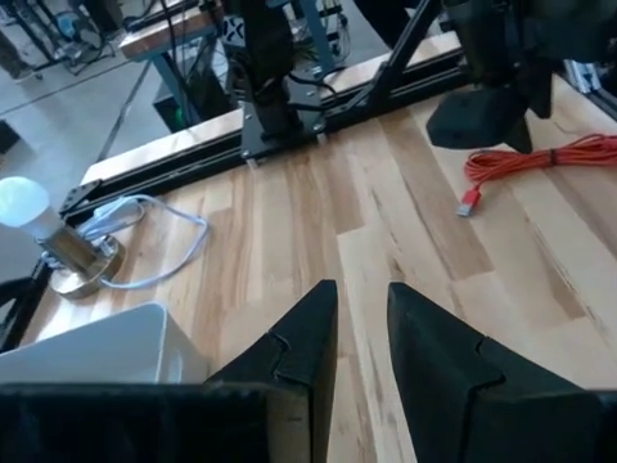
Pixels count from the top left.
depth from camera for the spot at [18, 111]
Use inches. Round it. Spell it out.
One hundred seventy-nine inches.
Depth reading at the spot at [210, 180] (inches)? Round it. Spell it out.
Twenty-five inches.
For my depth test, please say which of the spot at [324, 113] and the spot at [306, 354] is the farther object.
The spot at [324, 113].
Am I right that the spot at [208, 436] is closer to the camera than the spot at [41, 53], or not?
Yes.
